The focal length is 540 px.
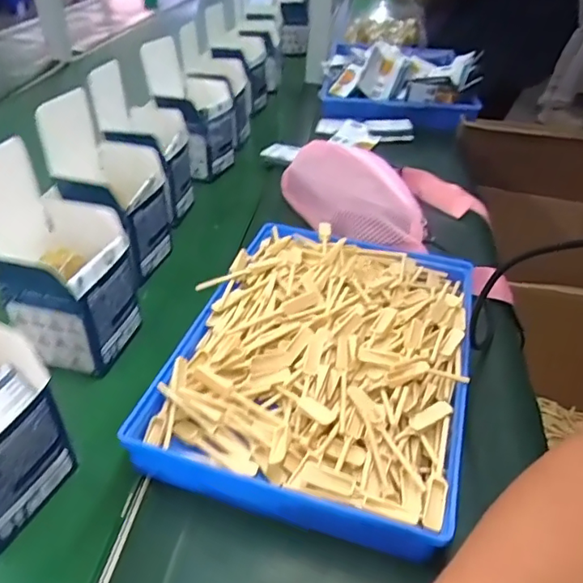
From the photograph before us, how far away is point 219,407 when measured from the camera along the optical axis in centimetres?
41.8

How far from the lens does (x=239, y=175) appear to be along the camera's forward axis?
32.15 inches

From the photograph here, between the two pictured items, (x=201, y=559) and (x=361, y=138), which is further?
(x=361, y=138)

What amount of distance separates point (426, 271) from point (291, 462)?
270mm

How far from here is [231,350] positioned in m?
0.449

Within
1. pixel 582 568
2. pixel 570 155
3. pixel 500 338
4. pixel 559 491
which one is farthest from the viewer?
pixel 570 155

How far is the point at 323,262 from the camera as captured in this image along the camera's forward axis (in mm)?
527

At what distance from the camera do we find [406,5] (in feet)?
6.397

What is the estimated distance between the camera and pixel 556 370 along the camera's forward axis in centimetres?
99.4

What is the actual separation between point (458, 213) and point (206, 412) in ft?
1.610

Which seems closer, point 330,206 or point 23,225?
point 23,225

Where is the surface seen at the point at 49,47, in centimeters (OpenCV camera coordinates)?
(-51.9, -52.4, 115.9)

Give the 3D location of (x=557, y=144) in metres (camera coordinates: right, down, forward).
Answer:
(0.434, -0.240, 0.881)

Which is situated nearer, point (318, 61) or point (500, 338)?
point (500, 338)

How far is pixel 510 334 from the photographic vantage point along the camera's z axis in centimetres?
55.0

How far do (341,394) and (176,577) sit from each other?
169 mm

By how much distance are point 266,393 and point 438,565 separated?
17.4 cm

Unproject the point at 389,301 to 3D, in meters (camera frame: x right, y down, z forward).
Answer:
(0.088, 0.009, 0.486)

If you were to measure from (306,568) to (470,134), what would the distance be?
2.506 feet

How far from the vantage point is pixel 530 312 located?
0.915m

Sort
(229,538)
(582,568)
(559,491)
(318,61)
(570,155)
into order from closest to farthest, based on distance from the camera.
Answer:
1. (582,568)
2. (559,491)
3. (229,538)
4. (570,155)
5. (318,61)

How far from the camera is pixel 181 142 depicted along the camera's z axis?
2.253ft

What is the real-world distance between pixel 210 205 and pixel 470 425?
0.525 meters
